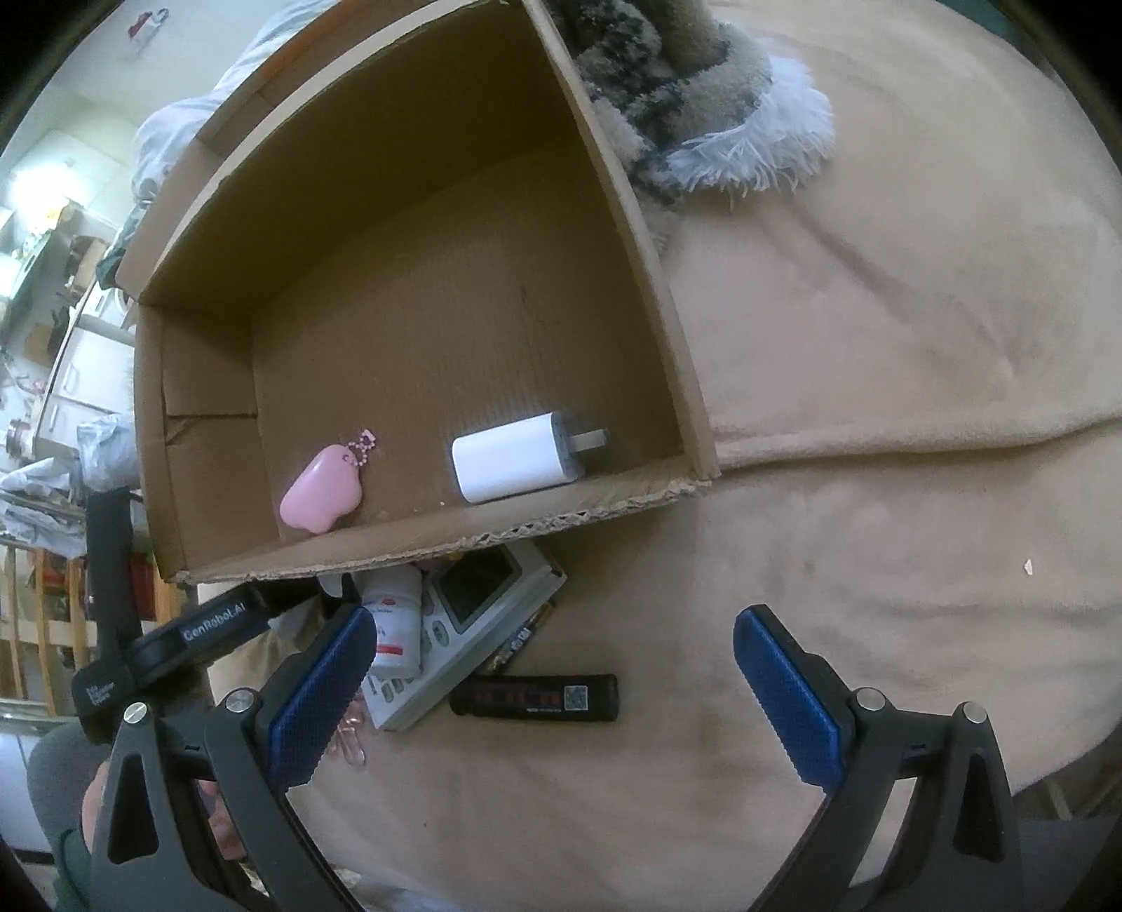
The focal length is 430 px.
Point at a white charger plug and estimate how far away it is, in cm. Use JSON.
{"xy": [516, 457], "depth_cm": 15.4}
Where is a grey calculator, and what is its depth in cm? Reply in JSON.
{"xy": [463, 625], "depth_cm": 16.7}
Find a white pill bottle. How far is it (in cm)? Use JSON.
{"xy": [395, 625], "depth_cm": 15.6}
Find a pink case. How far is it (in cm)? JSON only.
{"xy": [320, 492], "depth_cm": 20.7}
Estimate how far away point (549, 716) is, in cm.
15.7
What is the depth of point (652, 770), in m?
0.143
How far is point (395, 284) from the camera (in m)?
0.205
